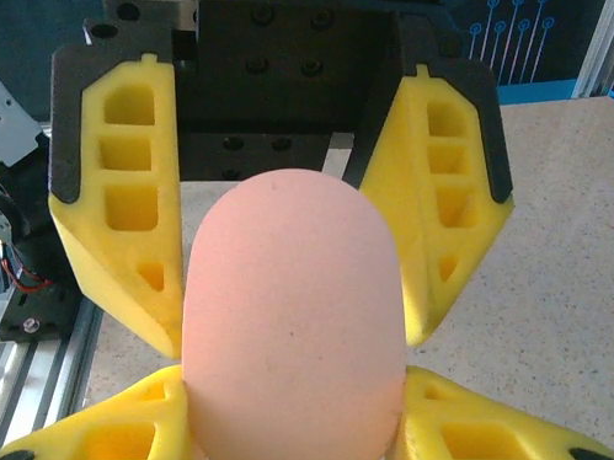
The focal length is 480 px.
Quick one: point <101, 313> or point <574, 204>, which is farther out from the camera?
point <574, 204>
